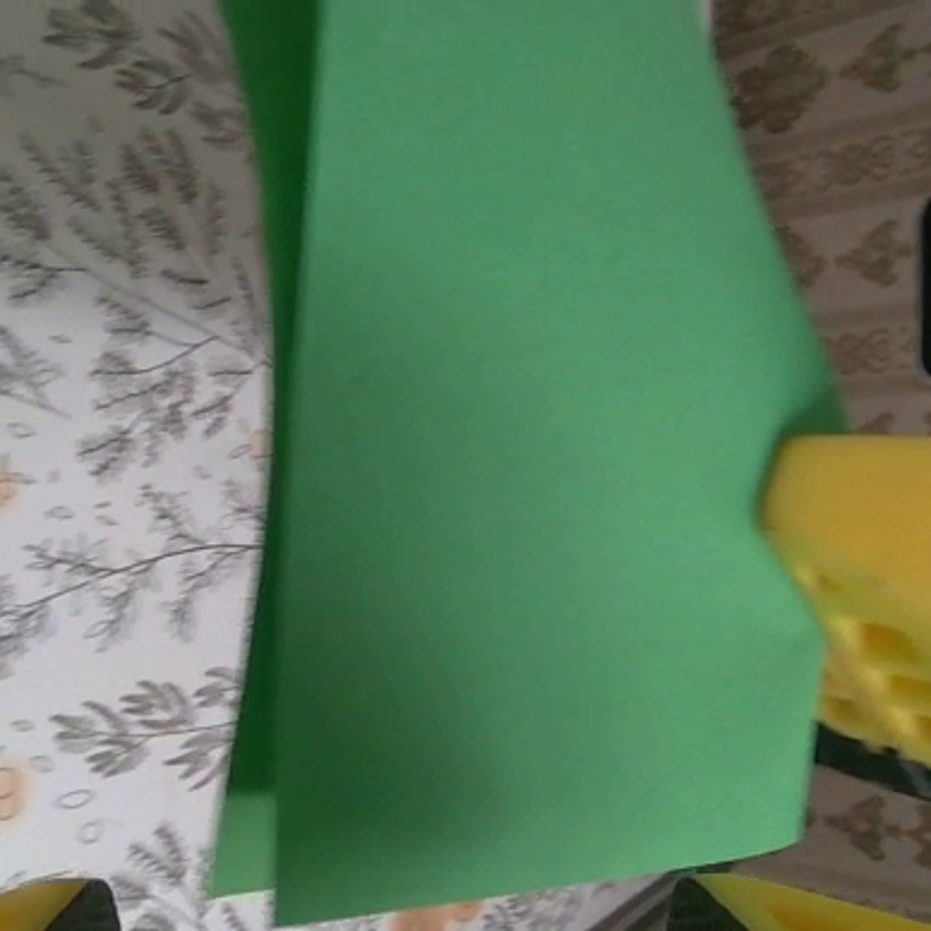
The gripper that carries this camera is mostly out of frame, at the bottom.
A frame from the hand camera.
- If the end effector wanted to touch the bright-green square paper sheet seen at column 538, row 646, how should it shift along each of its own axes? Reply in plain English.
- In gripper coordinates, the offset from the fingertips to the bright-green square paper sheet is 0.7 inches right, 0.6 inches up and 1.1 inches forward.
